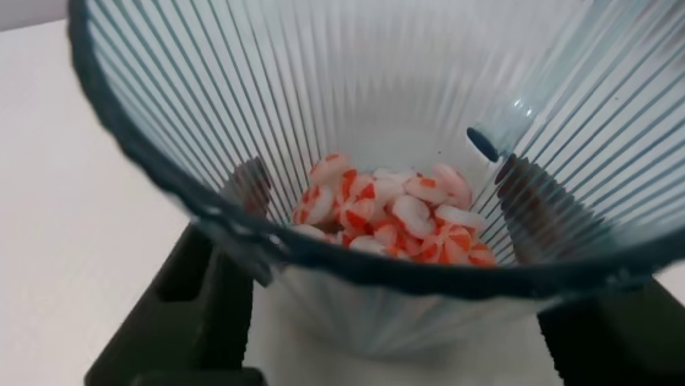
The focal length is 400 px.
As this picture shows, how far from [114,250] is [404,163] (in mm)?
112

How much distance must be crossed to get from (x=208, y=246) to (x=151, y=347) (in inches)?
0.99

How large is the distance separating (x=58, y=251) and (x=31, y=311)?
0.071 feet

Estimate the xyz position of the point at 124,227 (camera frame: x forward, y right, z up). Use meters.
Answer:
(0.150, -0.082, -0.013)

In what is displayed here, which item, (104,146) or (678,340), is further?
(104,146)

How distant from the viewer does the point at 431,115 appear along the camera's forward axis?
0.152 metres

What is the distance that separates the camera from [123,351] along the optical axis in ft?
0.220

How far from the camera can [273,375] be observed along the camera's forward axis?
0.407 feet

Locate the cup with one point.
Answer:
[335,69]

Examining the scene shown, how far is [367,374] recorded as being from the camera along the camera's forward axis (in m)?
0.124

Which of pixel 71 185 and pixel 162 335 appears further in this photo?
pixel 71 185

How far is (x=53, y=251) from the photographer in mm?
146

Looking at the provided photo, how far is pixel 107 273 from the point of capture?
0.142 m

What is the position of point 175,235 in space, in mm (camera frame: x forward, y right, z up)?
(148, -62, -16)

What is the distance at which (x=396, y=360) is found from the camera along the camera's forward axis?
0.125 meters

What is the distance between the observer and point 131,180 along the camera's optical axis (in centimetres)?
16.0

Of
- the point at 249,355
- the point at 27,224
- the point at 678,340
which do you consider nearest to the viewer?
the point at 678,340

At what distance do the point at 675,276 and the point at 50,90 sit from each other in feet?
0.886
